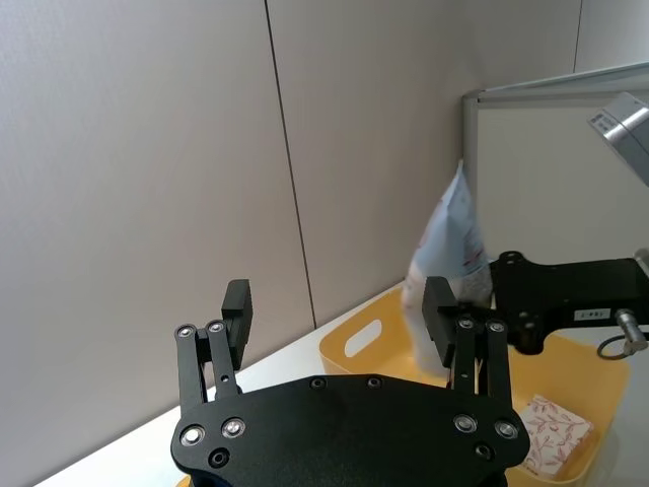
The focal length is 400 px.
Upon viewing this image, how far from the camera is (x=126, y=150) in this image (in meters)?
0.453

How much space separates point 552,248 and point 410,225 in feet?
0.936

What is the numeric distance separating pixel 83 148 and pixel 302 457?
43.8cm

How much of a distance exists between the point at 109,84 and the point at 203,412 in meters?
0.423

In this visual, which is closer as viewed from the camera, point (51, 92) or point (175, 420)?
point (51, 92)

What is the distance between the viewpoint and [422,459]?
10.3cm

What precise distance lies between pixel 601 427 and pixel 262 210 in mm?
502

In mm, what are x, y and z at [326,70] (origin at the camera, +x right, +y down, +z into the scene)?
(4, -260, 592)

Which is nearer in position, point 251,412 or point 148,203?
point 251,412

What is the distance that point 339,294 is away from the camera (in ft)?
2.563

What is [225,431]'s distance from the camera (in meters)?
0.113

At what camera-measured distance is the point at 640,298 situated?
0.812 feet

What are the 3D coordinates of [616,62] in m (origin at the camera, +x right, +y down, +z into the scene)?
(0.807, -0.502, 1.089)

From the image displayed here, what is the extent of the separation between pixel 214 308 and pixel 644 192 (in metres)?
0.707

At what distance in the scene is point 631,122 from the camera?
0.212m

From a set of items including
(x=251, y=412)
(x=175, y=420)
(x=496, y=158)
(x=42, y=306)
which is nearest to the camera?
(x=251, y=412)

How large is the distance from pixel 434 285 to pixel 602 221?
2.288 feet

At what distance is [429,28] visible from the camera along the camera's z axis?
699 millimetres

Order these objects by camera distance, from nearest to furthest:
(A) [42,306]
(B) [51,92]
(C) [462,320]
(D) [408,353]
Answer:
(C) [462,320] → (B) [51,92] → (A) [42,306] → (D) [408,353]

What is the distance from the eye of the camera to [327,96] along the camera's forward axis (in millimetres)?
609

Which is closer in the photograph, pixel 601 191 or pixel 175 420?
pixel 175 420

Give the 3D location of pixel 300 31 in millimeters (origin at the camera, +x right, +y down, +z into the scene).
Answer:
(-31, -293, 547)

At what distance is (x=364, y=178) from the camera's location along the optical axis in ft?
2.351
